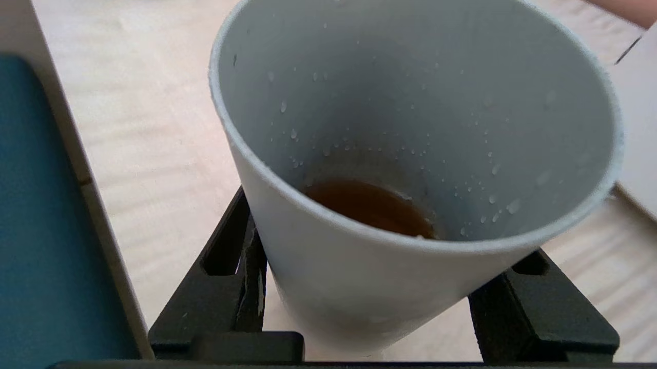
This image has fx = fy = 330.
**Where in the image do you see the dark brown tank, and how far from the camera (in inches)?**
I don't see any dark brown tank in this image.

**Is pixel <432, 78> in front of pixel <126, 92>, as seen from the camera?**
Yep

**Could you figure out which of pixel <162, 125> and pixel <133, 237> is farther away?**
Pixel <162, 125>

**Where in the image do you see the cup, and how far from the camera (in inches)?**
<410, 128>, 4.2 inches

